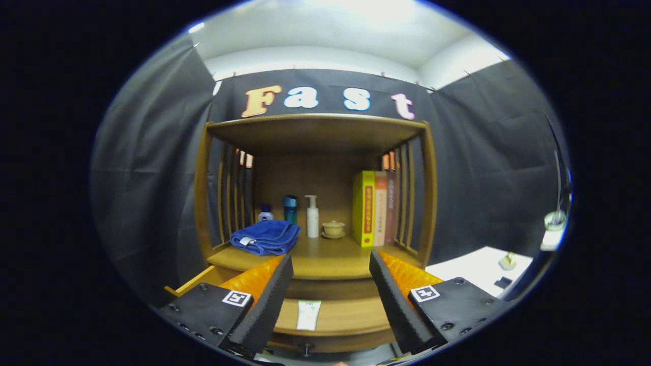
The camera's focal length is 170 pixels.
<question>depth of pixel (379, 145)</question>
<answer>59.1 cm.</answer>
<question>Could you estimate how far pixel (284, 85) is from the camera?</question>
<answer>120.7 cm.</answer>
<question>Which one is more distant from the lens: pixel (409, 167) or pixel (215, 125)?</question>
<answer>Pixel (409, 167).</answer>
